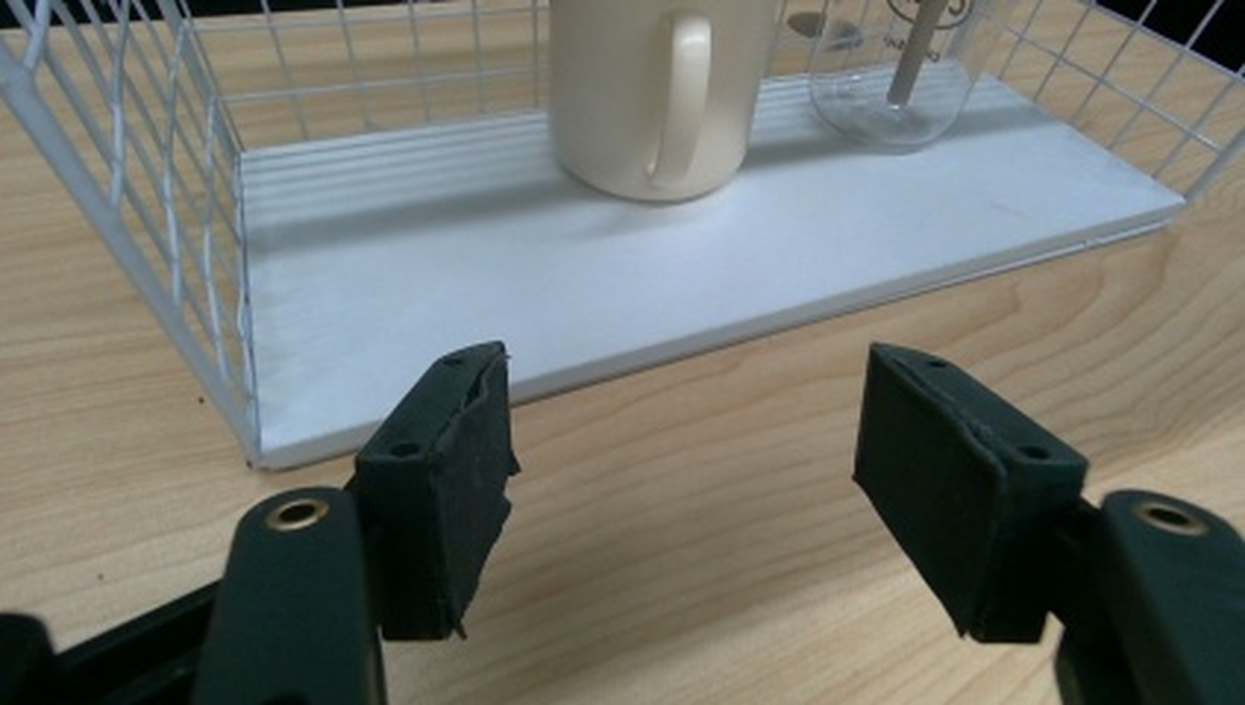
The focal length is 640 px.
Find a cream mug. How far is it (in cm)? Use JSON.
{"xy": [656, 60], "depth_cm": 20.7}
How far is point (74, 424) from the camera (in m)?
0.188
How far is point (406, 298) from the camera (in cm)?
21.4
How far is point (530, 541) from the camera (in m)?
0.177
